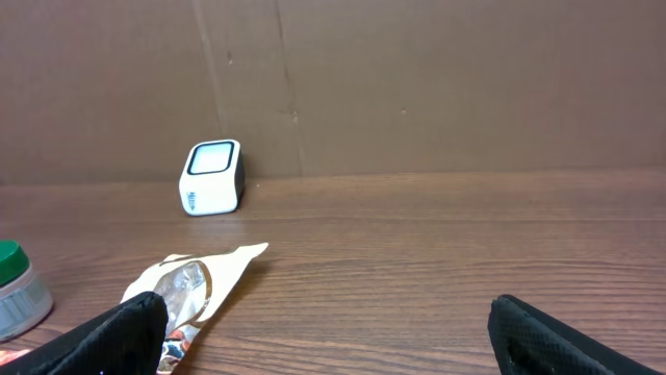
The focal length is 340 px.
If someone blew on the jar from the side facing away from the middle of the photo, which way would it drift in the image, left or right?
right

A gripper sweeps horizontally across the image from the left edge to the right edge. Which does it pass first, the packet seen at (193, 280) or the jar?
the jar

Should a centred tool travel away from or towards the left side of the frame to grab the packet seen at (193, 280)?
towards

